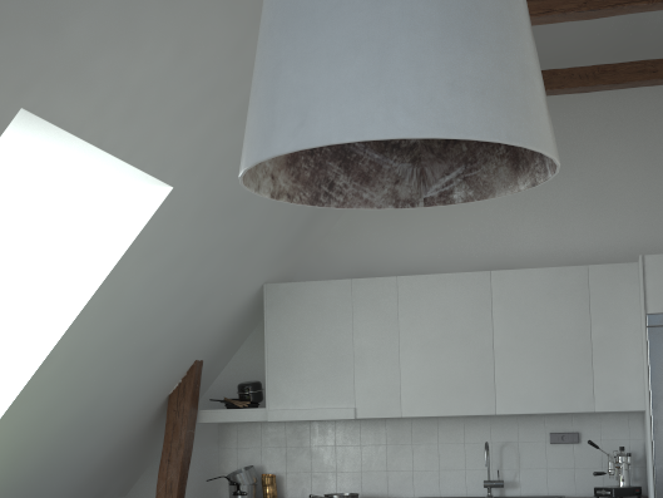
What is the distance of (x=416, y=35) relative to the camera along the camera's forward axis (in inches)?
85.7

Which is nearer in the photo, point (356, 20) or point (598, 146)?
point (356, 20)

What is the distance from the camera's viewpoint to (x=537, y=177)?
255 cm

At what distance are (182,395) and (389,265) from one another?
1666mm

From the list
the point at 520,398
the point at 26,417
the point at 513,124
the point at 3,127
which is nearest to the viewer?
the point at 513,124

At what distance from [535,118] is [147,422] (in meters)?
5.43

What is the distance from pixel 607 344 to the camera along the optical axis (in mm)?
6765

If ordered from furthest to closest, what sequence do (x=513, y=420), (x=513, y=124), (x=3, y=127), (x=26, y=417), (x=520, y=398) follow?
(x=513, y=420), (x=520, y=398), (x=26, y=417), (x=3, y=127), (x=513, y=124)

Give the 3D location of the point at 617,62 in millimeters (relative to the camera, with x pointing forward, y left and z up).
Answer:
(7474, -1896, 1233)

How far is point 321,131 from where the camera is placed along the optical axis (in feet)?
7.09

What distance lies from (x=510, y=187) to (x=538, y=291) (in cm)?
437

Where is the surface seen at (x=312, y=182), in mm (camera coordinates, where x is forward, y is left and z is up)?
(2729, 46, 160)

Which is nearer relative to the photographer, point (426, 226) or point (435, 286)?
point (435, 286)

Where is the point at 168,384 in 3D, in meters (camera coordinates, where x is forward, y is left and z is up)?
(7.12, 1.05, -0.87)

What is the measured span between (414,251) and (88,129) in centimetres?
351

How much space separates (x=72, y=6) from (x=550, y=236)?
426cm

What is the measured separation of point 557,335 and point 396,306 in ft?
3.37

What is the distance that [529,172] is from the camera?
102 inches

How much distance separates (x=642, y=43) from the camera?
7.45 m

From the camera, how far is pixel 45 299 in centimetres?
551

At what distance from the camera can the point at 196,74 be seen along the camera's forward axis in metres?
4.92

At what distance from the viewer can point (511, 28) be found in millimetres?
2290

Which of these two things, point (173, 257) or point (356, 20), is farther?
point (173, 257)
